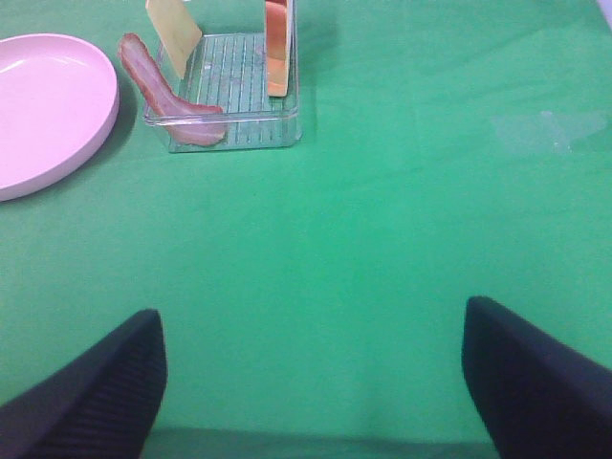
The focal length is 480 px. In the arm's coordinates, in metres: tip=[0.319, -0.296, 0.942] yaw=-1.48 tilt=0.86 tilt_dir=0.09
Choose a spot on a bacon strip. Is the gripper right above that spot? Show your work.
Bacon strip: pixel (137, 61)
Where the gripper would land: (296, 420)
Gap right in the image: about -0.129 m
Gap up in the image: about 0.261 m
Image right, in the arm's axes = (cos(yaw), sin(yaw)) = (cos(-1.48), sin(-1.48)) = (0.091, -0.996)
Image up, in the arm's axes = (-sin(yaw), cos(yaw)) = (0.996, 0.091)
Move = gap right * image right + gap up * image up = -0.129 * (0.091, -0.996) + 0.261 * (0.996, 0.091) = (0.248, 0.152) m
New position = tip + move = (0.319, -0.296) + (0.248, 0.152) = (0.567, -0.144) m
Length of the move = sqrt(0.248^2 + 0.152^2) = 0.291 m
Lined up (within 0.02 m)? 0.291 >= 0.02, so no
